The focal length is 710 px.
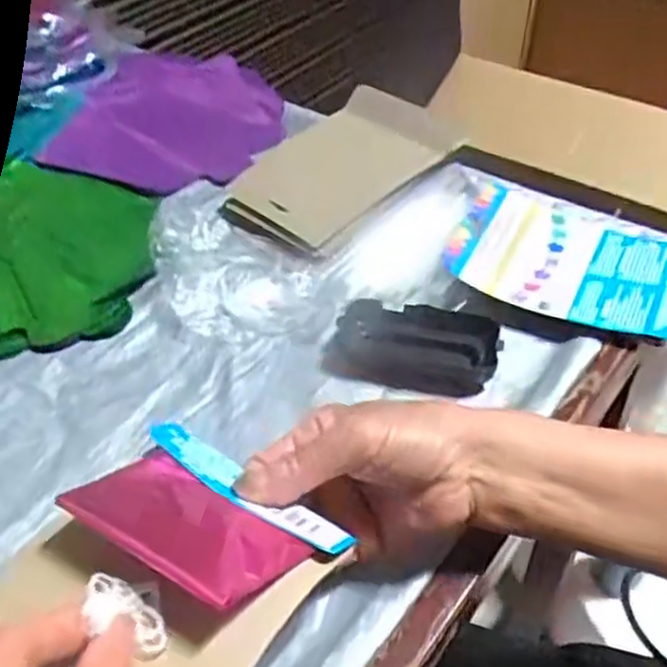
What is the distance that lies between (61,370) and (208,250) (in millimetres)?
138

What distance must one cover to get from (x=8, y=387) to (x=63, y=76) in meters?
0.443

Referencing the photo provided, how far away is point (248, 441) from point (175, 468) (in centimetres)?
12.8

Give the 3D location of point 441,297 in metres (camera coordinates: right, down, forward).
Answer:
(0.080, -0.026, 0.524)

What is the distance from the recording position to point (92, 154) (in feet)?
2.368

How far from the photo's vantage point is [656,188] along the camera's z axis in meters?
0.982

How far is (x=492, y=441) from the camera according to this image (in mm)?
354

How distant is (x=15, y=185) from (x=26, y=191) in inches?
0.81

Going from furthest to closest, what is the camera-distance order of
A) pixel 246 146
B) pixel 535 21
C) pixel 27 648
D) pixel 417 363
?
pixel 535 21 → pixel 246 146 → pixel 417 363 → pixel 27 648

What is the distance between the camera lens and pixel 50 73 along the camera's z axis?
0.786m

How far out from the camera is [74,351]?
0.524m

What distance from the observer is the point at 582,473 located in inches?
13.78

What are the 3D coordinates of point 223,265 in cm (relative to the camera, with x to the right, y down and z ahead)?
(-8.5, -5.2, 54.8)

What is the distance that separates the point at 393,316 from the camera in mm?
507

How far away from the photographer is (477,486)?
346 mm

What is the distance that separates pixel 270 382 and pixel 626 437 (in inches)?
9.36

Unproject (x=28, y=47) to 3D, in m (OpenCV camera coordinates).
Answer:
(-0.328, -0.308, 0.769)

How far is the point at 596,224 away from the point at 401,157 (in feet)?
0.604

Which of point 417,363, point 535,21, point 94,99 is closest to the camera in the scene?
point 417,363

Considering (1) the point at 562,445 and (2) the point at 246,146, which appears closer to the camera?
(1) the point at 562,445

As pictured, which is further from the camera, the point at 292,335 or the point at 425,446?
the point at 292,335

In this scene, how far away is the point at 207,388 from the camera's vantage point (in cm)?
49.8

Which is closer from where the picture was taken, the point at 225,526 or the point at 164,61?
the point at 225,526
